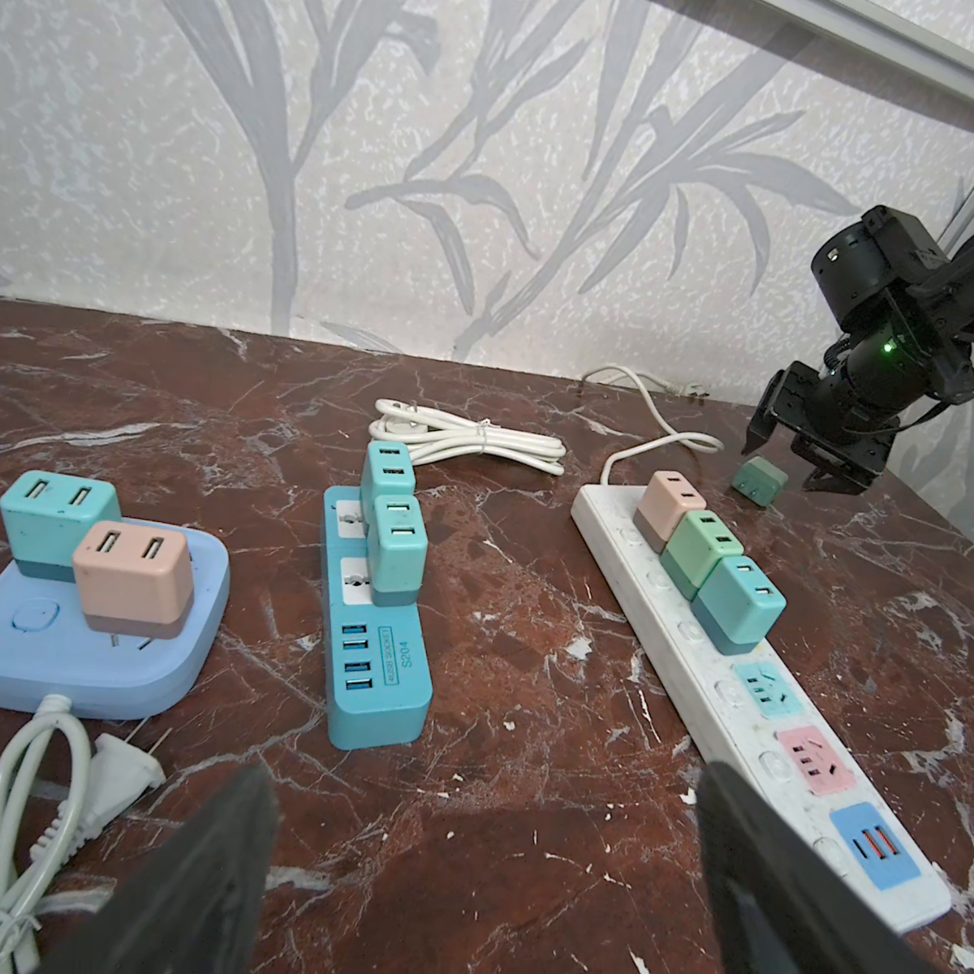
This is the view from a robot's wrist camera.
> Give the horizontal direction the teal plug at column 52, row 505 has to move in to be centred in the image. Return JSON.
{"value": "right"}
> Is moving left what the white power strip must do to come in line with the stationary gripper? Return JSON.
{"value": true}
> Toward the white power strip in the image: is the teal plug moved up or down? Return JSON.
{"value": "down"}
